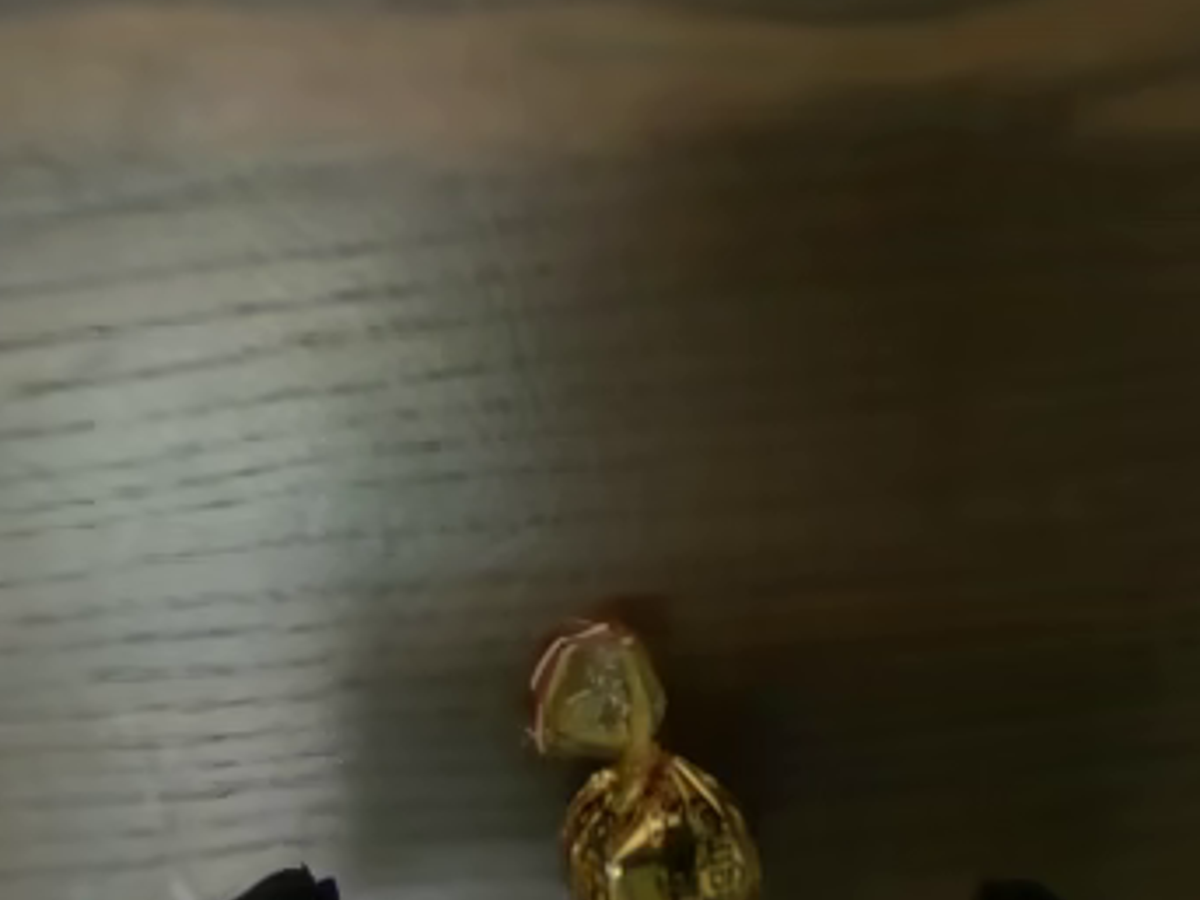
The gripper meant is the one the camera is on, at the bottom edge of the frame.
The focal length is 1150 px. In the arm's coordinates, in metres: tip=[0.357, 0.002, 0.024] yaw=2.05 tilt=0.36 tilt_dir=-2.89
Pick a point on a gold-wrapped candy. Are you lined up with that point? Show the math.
Gold-wrapped candy: at (648, 852)
Where the gripper would land: (654, 773)
Error right in the picture ≈ -0.001 m
Error up in the picture ≈ -0.008 m
Picture right, in the arm's axes = (cos(yaw), sin(yaw)) = (cos(2.05), sin(2.05)) = (-0.461, 0.887)
Picture up, in the arm's axes = (-sin(yaw), cos(yaw)) = (-0.887, -0.461)
Move = error right × picture right + error up × picture up = -0.001 × (-0.461, 0.887) + (-0.008) × (-0.887, -0.461) = (0.008, 0.003) m
Target = tip + move = (0.357, 0.002) + (0.008, 0.003) = (0.365, 0.005) m
Distance to move = √(0.008² + 0.003²) = 0.009 m
Lined up (within 0.02 m)? 0.009 < 0.02, so yes
